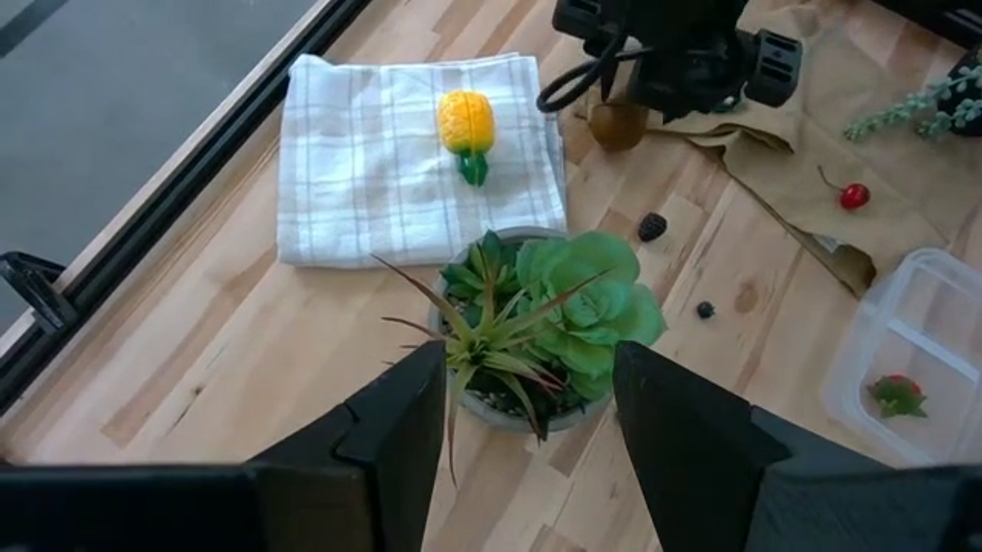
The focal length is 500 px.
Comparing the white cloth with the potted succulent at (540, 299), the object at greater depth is the white cloth.
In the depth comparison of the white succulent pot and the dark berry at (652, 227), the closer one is the white succulent pot.
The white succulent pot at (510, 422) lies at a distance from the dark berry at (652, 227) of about 24.5 cm.
